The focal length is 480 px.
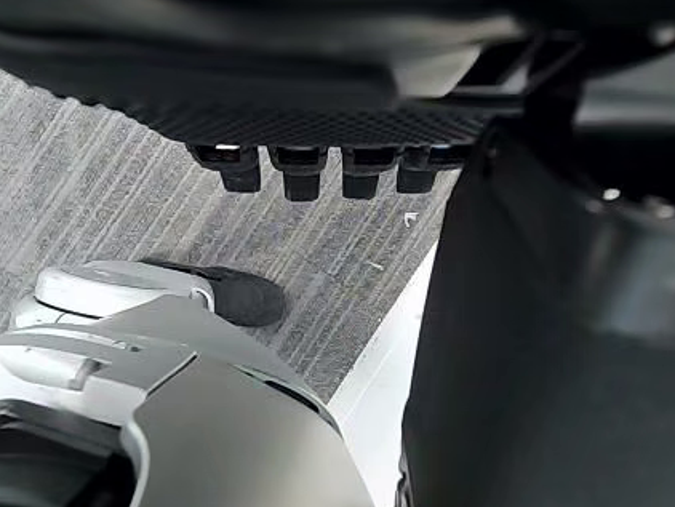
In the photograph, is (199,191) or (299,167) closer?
(299,167)

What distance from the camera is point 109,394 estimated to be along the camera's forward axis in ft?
0.268

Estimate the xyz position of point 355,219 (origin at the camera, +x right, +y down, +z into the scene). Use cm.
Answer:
(2.4, -4.3, 61.8)

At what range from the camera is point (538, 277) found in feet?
0.149

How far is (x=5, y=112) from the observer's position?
54.4 cm

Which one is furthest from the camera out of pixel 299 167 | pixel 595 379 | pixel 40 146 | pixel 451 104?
pixel 40 146

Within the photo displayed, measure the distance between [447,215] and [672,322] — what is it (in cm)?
3.3

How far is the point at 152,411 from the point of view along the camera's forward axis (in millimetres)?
76

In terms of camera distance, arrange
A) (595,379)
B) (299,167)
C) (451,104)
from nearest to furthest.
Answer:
(595,379) < (451,104) < (299,167)

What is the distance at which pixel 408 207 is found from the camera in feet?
2.059

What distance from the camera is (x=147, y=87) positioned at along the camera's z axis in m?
0.060

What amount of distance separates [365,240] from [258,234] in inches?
5.44

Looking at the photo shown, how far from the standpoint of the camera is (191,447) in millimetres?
72

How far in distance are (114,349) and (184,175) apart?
1.695 feet

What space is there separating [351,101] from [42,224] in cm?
60.9

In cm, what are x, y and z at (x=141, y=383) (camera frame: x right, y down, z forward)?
(-3.6, 2.4, 8.5)

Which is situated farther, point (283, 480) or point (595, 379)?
point (283, 480)

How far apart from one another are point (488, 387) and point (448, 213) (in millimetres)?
25

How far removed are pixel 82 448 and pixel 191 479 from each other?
0.063 ft

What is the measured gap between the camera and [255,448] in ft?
0.263

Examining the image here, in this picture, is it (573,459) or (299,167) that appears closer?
(573,459)

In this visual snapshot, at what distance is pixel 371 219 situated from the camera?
621 millimetres

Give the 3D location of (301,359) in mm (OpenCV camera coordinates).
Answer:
(-47, 137, 611)
